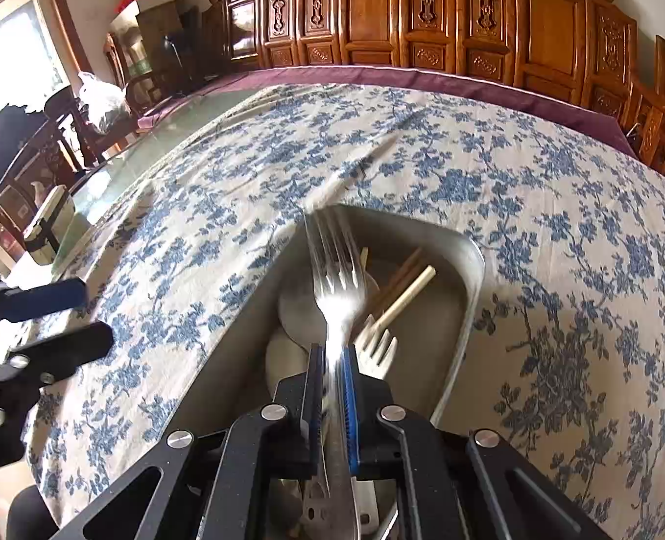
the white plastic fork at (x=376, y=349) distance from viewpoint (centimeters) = 16.1
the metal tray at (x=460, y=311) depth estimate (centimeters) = 19.8
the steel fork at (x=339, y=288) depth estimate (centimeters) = 18.4
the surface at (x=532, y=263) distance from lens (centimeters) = 21.5
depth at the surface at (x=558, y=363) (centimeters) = 16.1
